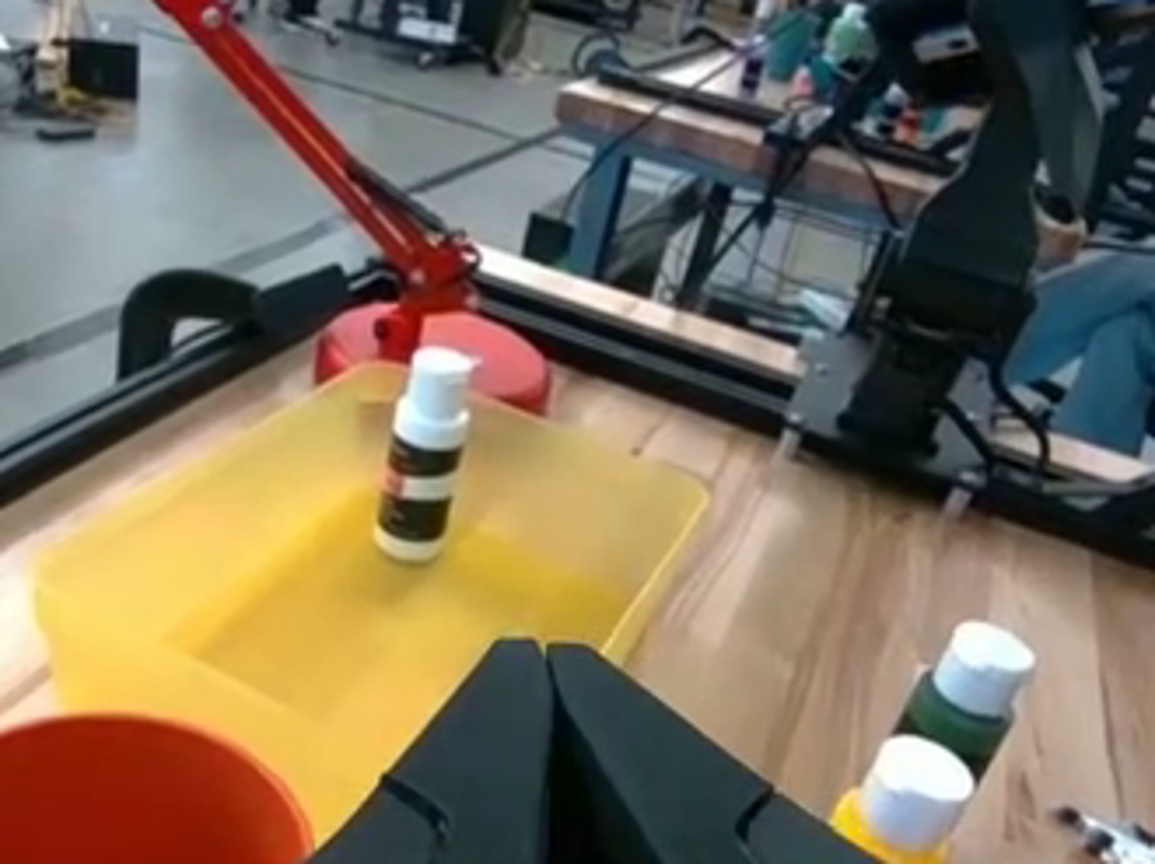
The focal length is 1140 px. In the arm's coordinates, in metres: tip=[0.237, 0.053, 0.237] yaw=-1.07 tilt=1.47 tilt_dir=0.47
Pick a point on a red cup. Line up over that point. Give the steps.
Red cup: at (96, 820)
Spot straight below the gripper: below the image
Gap right in the image ≈ -0.063 m
Gap up in the image ≈ 0.118 m
Image right, in the arm's axes = (cos(yaw), sin(yaw)) = (cos(-1.07), sin(-1.07)) = (0.480, -0.877)
Image up, in the arm's axes = (-sin(yaw), cos(yaw)) = (0.877, 0.480)
Move = gap right × image right + gap up × image up = -0.063 × (0.480, -0.877) + 0.118 × (0.877, 0.480) = (0.073, 0.112) m
Goal = tip + move = (0.237, 0.053) + (0.073, 0.112) = (0.310, 0.165) m
Length of the move = √(0.073² + 0.112²) = 0.134 m
Lined up already (within 0.02 m)? 0.134 ≥ 0.02, so no
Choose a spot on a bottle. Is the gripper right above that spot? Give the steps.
Bottle: at (432, 407)
Spot straight below the gripper: below the image
Gap right in the image ≈ 0.012 m
Gap up in the image ≈ 0.382 m
Image right, in the arm's axes = (cos(yaw), sin(yaw)) = (cos(-1.07), sin(-1.07)) = (0.480, -0.877)
Image up, in the arm's axes = (-sin(yaw), cos(yaw)) = (0.877, 0.480)
Move = gap right × image right + gap up × image up = 0.012 × (0.480, -0.877) + 0.382 × (0.877, 0.480) = (0.341, 0.173) m
Goal = tip + move = (0.237, 0.053) + (0.341, 0.173) = (0.578, 0.226) m
Length of the move = √(0.341² + 0.173²) = 0.382 m
Lined up (within 0.02 m)? 0.382 ≥ 0.02, so no
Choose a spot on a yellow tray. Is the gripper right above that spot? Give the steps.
Yellow tray: at (236, 617)
Spot straight below the gripper: below the image
Gap right in the image ≈ -0.054 m
Gap up in the image ≈ 0.332 m
Image right, in the arm's axes = (cos(yaw), sin(yaw)) = (cos(-1.07), sin(-1.07)) = (0.480, -0.877)
Image up, in the arm's axes = (-sin(yaw), cos(yaw)) = (0.877, 0.480)
Move = gap right × image right + gap up × image up = -0.054 × (0.480, -0.877) + 0.332 × (0.877, 0.480) = (0.265, 0.207) m
Goal = tip + move = (0.237, 0.053) + (0.265, 0.207) = (0.502, 0.260) m
Length of the move = √(0.265² + 0.207²) = 0.336 m
Lined up (within 0.02 m)? 0.336 ≥ 0.02, so no
